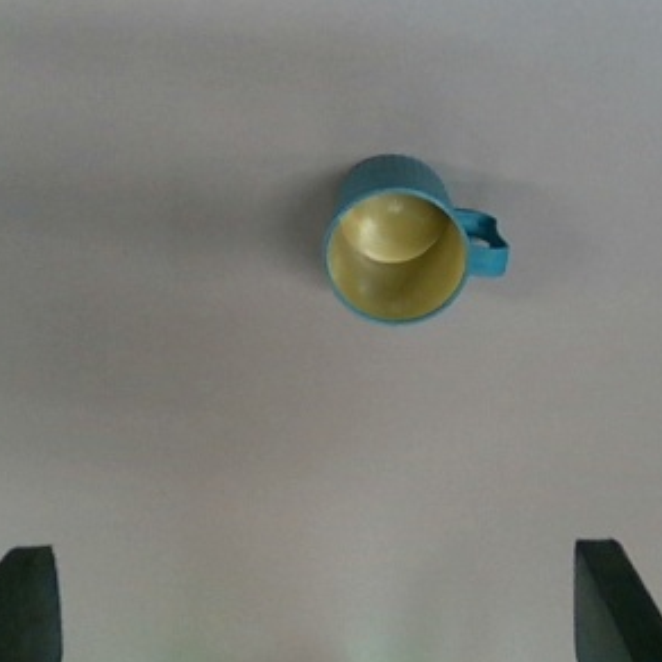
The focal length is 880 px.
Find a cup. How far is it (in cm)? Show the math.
Position in the image: (402, 252)
Endpoints: (338, 196), (458, 293)
Apparent size = √((458 − 338)² + (293 − 196)²) = 154 px
Physical size ≈ 9.2 cm
Distance from the camera = focal length × physical size ÷ apparent size = 880 × 9.2 ÷ 154 = 52.6 cm
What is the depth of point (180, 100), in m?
0.555
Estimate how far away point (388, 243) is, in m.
0.574
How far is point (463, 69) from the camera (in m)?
0.547
